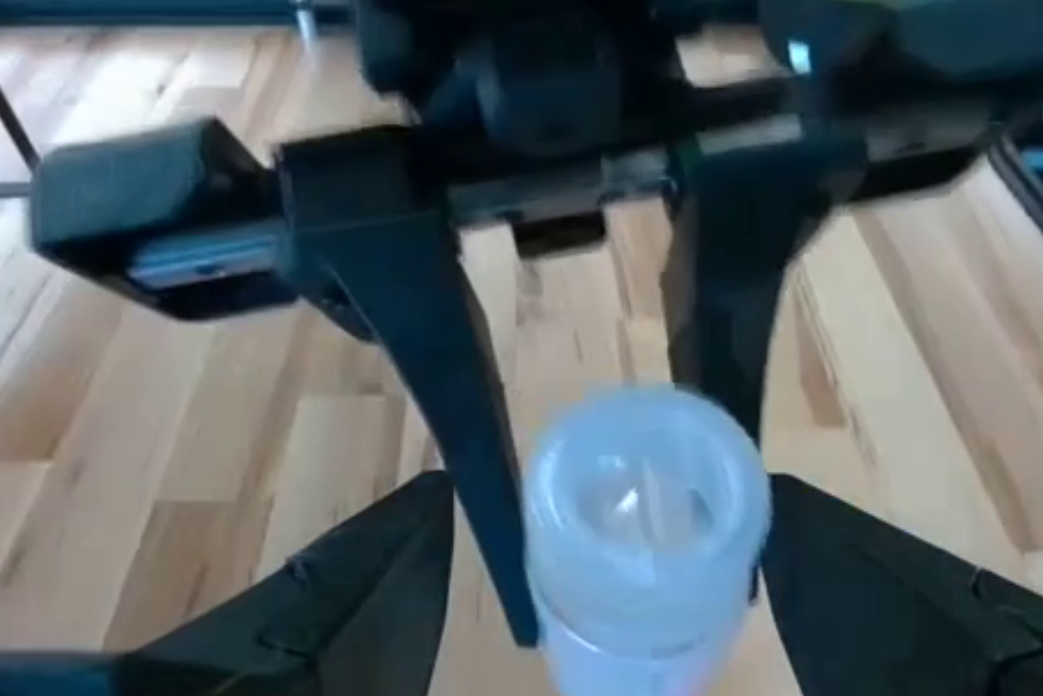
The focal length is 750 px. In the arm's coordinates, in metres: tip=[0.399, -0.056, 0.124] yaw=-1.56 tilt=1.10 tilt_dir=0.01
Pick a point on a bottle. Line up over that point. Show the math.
Bottle: at (645, 473)
Where the gripper would land: (619, 509)
Offset right in the image ≈ 0.002 m
Offset up in the image ≈ -0.005 m (as if seen from straight overhead; perspective puts the point's pixel above the landing spot)
Image right, in the arm's axes = (cos(yaw), sin(yaw)) = (cos(-1.56), sin(-1.56)) = (0.011, -1.000)
Image up, in the arm's axes = (-sin(yaw), cos(yaw)) = (1.000, 0.011)
Move = offset right × image right + offset up × image up = 0.002 × (0.011, -1.000) + (-0.005) × (1.000, 0.011) = (-0.005, -0.002) m
Target = tip + move = (0.399, -0.056) + (-0.005, -0.002) = (0.394, -0.058) m
Length of the move = √((-0.005)² + (-0.002)²) = 0.005 m
Lined up before the move (within 0.02 m)? 0.005 < 0.02, so yes
